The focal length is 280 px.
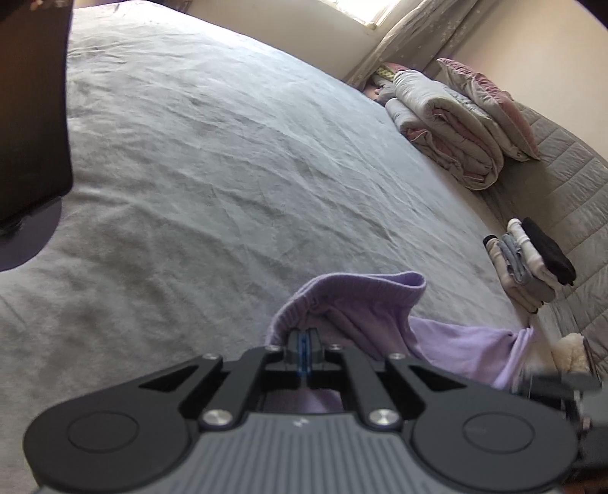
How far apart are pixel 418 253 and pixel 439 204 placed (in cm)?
31.5

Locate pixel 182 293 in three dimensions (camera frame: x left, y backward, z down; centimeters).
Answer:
(6.5, -14.9, 1.5)

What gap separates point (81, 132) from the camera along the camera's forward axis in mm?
173

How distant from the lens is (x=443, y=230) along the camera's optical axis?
48.3 centimetres

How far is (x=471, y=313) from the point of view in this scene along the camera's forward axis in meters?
0.336

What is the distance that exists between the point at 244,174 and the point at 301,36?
2.311 m

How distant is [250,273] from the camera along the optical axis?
184mm

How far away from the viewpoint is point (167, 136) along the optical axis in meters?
0.230

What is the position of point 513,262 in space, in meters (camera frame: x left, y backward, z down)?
(-0.483, -0.509, -0.011)

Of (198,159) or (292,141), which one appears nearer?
(198,159)

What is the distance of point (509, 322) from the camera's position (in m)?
0.416

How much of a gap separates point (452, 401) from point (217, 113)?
367 mm

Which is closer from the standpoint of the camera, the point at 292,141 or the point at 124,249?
the point at 124,249

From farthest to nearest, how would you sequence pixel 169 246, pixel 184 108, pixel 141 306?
pixel 184 108
pixel 169 246
pixel 141 306

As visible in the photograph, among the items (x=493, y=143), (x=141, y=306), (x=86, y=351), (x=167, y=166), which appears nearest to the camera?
(x=86, y=351)

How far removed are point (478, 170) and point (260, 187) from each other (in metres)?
1.150

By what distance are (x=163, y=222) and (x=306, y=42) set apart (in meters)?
2.407

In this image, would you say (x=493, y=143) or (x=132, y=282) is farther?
(x=493, y=143)

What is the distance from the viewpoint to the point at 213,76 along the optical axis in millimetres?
400

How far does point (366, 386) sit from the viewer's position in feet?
0.242

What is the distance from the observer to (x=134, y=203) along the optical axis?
6.52 inches

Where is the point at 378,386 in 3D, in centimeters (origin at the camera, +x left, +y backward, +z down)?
(-2.2, -7.3, 3.4)

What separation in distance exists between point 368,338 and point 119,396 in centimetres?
15.7
